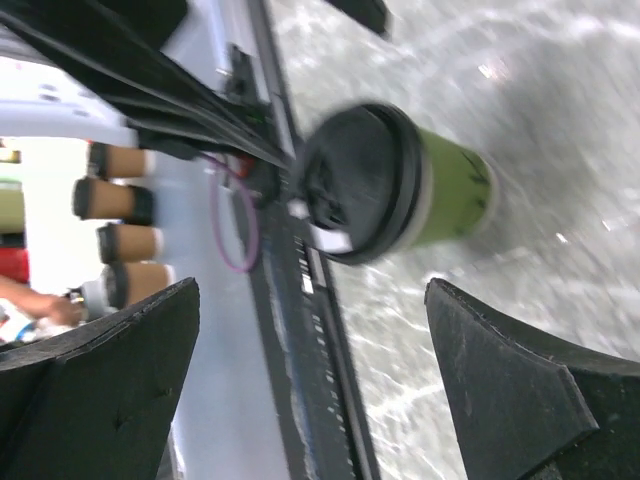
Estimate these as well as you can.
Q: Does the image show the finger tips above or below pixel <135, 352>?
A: above
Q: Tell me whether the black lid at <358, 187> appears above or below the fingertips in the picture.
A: above
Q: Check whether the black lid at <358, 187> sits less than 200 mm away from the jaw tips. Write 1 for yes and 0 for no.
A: 1
